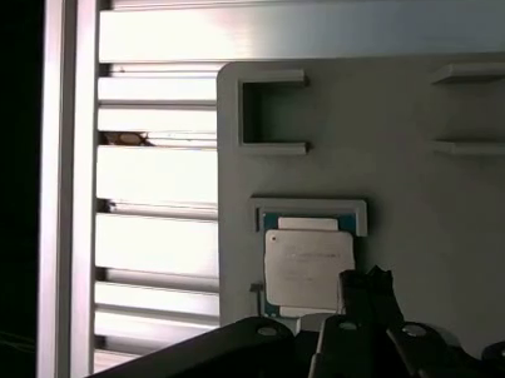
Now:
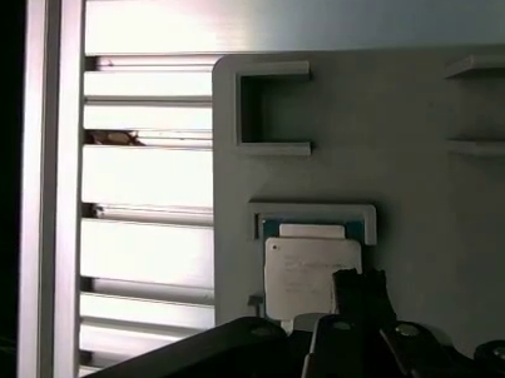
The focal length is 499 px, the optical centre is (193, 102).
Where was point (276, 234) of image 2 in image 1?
[275, 227]
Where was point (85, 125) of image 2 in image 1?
[99, 127]
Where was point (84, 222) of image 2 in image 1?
[99, 216]
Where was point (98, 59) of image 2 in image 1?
[111, 66]
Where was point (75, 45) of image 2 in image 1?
[90, 53]
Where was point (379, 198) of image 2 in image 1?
[369, 194]
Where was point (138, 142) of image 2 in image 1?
[148, 142]
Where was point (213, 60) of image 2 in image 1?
[218, 67]
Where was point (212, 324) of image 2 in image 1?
[217, 314]
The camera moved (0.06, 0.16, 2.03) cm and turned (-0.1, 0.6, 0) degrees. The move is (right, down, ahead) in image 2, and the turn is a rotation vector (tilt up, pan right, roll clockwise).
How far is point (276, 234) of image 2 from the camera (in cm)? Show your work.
Same point in image 1: (275, 227)
Lens distortion: small
With the camera's turn undone = (275, 227) rotated by (0.1, -0.6, 0) degrees = (270, 226)
Disparity in y = 226 − 234 = -8 px, too small to triangulate
Depth ≈ 22.0 cm
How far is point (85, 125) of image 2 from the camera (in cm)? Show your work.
Same point in image 1: (99, 127)
Lens distortion: small
With the camera's turn undone = (99, 127) rotated by (0.1, -0.6, 0) degrees = (94, 126)
Disparity in x = 94 − 85 = 9 px, too small to triangulate
Depth ≈ 24.9 cm
